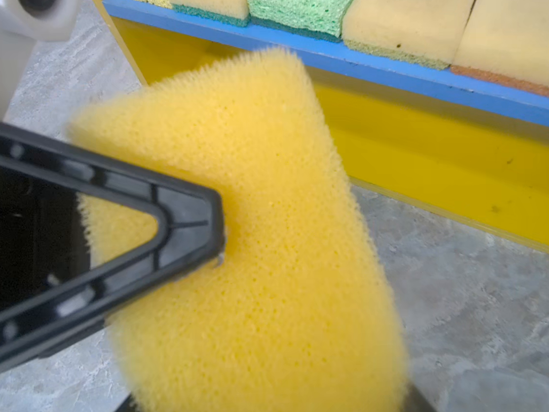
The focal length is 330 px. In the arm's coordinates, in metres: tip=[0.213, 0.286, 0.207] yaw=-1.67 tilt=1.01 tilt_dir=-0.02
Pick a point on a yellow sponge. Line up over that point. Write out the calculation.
Yellow sponge: at (261, 353)
Going straight down, the gripper lands at: (270, 383)
Error right in the picture ≈ 0.001 m
Error up in the picture ≈ 0.004 m
Picture right, in the arm's axes = (cos(yaw), sin(yaw)) = (cos(-1.67), sin(-1.67)) = (-0.099, -0.995)
Picture up, in the arm's axes = (-sin(yaw), cos(yaw)) = (0.995, -0.099)
Move = error right × picture right + error up × picture up = 0.001 × (-0.099, -0.995) + 0.004 × (0.995, -0.099) = (0.004, -0.001) m
Target = tip + move = (0.213, 0.286) + (0.004, -0.001) = (0.217, 0.285) m
Length of the move = √(0.004² + (-0.001)²) = 0.004 m
Lined up to begin with (within 0.02 m)? 0.004 < 0.02, so yes
